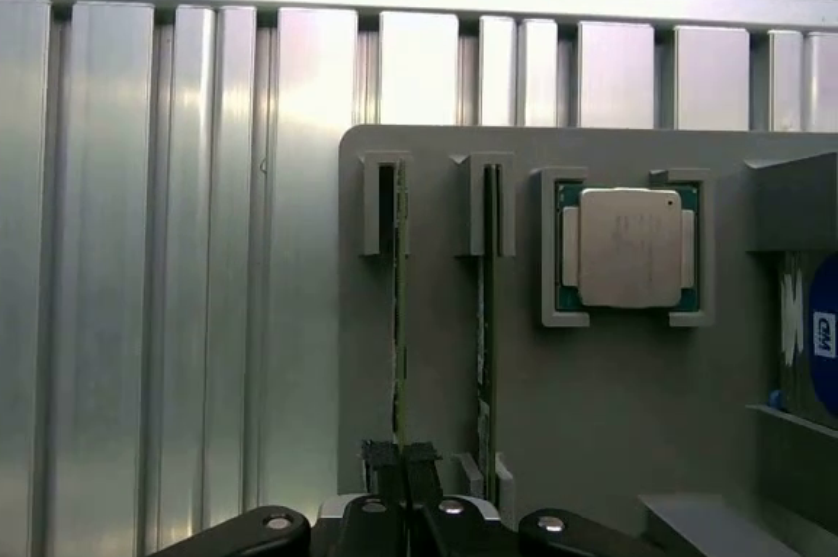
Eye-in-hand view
- Estimate the square silver processor chip's real width, not how big it looks in the image. No need to be exact.
- Roughly 38 mm.
- how far away is the square silver processor chip at (x=629, y=269) from the grey plastic holder plate at (x=623, y=406)
No need to be exact.
- Roughly 54 mm.
- Quick one: depth of the square silver processor chip? No need to be exact.
- Roughly 202 mm.
- What is the depth value of the grey plastic holder plate at (x=623, y=406)? No need to be exact.
- Roughly 215 mm.
